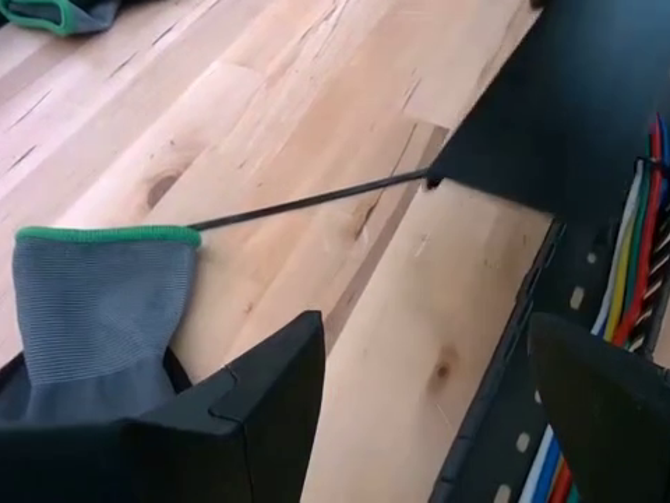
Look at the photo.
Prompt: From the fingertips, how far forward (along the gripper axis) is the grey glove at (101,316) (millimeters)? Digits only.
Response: 82

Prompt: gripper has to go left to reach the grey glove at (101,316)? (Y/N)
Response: Y

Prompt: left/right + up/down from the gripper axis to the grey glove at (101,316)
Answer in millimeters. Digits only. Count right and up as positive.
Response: (-140, -38)

